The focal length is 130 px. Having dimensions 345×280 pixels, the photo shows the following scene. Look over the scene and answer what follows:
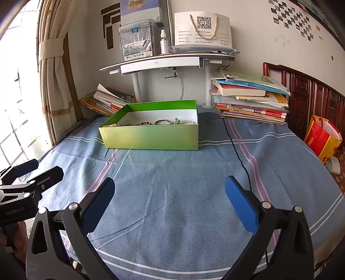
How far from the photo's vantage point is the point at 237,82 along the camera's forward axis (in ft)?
1.208

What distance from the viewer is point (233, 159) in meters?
0.291

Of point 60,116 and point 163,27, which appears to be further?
point 163,27

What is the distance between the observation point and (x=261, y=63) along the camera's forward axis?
0.494 meters

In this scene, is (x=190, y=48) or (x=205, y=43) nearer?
(x=190, y=48)

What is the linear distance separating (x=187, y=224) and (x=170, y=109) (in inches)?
16.00

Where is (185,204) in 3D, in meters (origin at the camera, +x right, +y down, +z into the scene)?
(0.026, 0.111, 0.211)

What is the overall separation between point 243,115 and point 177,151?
298mm

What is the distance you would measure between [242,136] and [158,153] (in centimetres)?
25.7

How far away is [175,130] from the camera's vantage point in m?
0.310

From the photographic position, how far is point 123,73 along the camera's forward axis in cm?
36.9

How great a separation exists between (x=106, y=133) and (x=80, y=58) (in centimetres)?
55.4

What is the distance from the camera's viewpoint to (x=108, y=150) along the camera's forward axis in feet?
1.228

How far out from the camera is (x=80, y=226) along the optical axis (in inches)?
1.88

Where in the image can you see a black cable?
[238, 157]

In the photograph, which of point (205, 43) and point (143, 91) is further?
point (143, 91)

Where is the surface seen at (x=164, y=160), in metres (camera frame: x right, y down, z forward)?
(-0.015, 0.049, 0.315)

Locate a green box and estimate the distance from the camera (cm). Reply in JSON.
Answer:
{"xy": [151, 136], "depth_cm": 32.8}

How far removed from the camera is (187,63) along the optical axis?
33.1 cm
